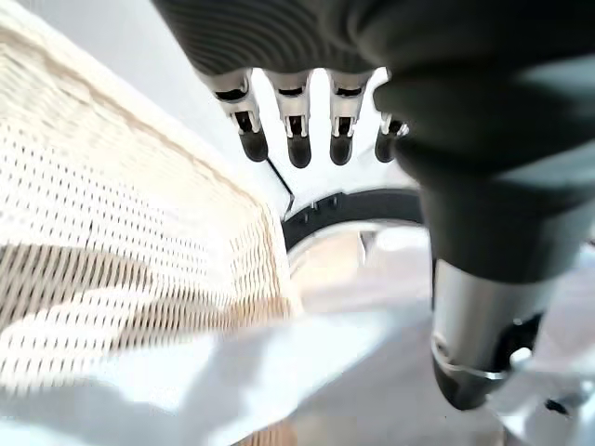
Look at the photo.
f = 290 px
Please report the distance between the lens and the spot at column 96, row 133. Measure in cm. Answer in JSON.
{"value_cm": 21.8}

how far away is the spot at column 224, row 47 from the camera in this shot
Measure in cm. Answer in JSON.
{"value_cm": 7.3}

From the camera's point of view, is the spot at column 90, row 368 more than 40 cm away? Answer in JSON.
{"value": false}

